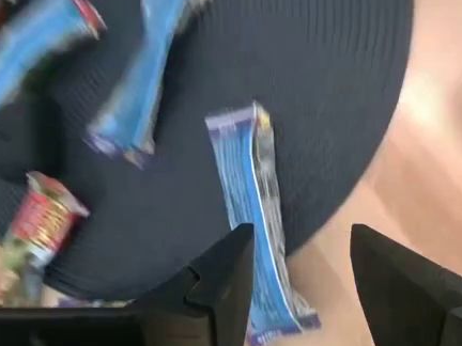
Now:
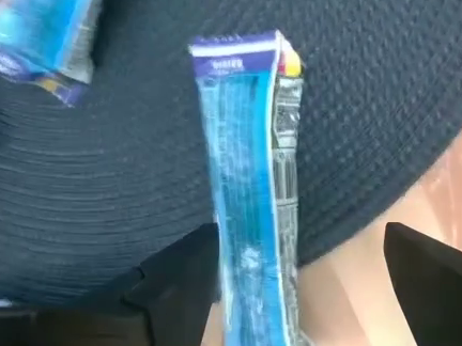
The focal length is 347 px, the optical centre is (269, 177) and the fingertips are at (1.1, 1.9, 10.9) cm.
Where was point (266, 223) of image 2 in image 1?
[258, 220]
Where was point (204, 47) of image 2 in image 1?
[213, 118]
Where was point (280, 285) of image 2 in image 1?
[272, 253]
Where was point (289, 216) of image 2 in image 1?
[274, 210]
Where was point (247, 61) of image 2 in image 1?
[237, 122]
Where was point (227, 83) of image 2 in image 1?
[226, 139]
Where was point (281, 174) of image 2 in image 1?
[265, 185]
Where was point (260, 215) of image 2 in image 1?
[254, 215]
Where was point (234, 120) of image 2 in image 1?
[232, 160]
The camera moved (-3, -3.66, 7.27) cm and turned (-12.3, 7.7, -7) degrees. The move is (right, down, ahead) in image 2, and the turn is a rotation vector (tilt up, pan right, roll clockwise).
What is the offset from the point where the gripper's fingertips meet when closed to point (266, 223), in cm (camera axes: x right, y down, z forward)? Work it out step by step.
Same point in image 1: (258, 220)
Lens distortion: small
With the camera's turn undone = (258, 220) rotated by (12.3, -7.7, 7) degrees = (210, 141)
Shift in y = 141 - 223 = -82 px
Pixels from centre = 141 - 177 = -36 px
Depth = (focal length × move down - pixels from centre × move ahead) / shift = (347 × (-3.66) - (-36) × 7.27) / (-82) = (-1270.02 - (-261.72)) / (-82) = -1008.3 / (-82) = 12.3 cm
Right of the camera = (x - centre x) × depth / focal length = (266 - 269) × 12.3 / 347 = -0.1 cm
Down from the camera = (y - centre y) × depth / focal length = (223 - 177) × 12.3 / 347 = 1.6 cm
Offset = (right, down, depth) - fingertips = (-0.1, 1.6, 12.3) - (1.1, 1.9, 10.9) = (-1.2, -0.3, 1.4) cm
If I closed now, would that point be between the fingertips? maybe
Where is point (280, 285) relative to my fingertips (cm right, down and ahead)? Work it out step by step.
Same point in image 1: (272, 253)
Lens distortion: small
With the camera's turn undone = (272, 253) rotated by (12.3, -7.7, 7) degrees = (221, 175)
Shift in y = 175 - 285 = -110 px
Pixels from centre = 175 - 177 = -2 px
Depth = (focal length × move down - pixels from centre × move ahead) / shift = (347 × (-3.66) - (-2) × 7.27) / (-110) = (-1270.02 - (-14.54)) / (-110) = -1255.48 / (-110) = 11.4 cm
Right of the camera = (x - centre x) × depth / focal length = (280 - 269) × 11.4 / 347 = 0.4 cm
Down from the camera = (y - centre y) × depth / focal length = (285 - 177) × 11.4 / 347 = 3.5 cm
Offset = (right, down, depth) - fingertips = (0.4, 3.5, 11.4) - (1.1, 1.9, 10.9) = (-0.7, 1.6, 0.5) cm
If I closed now, would that point be between the fingertips? no
